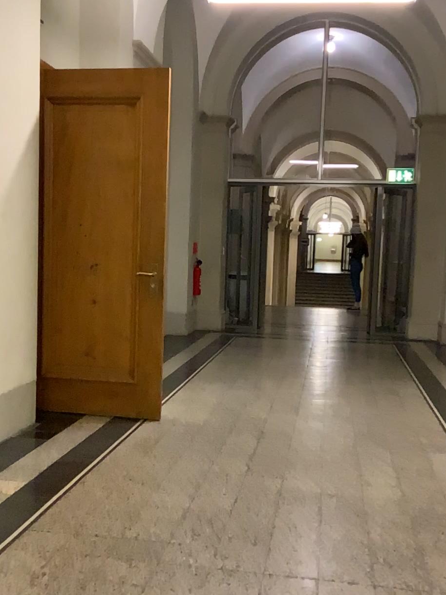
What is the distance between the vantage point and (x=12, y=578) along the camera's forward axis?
2.70 m

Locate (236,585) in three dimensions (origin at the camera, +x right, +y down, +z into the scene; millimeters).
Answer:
(45, 1015, 2727)

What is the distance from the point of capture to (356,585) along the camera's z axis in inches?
109

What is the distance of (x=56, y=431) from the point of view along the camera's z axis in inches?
186

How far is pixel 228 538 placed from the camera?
3.17 meters

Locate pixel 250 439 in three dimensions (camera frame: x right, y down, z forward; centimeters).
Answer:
(17, 87, 477)

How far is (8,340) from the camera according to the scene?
4658mm

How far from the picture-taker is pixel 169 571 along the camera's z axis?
2.83m

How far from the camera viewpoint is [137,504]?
11.6ft

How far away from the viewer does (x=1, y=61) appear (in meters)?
4.41

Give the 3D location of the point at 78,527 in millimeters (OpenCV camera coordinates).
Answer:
(-603, 959, 3218)

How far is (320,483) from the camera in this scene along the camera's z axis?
3.95 m
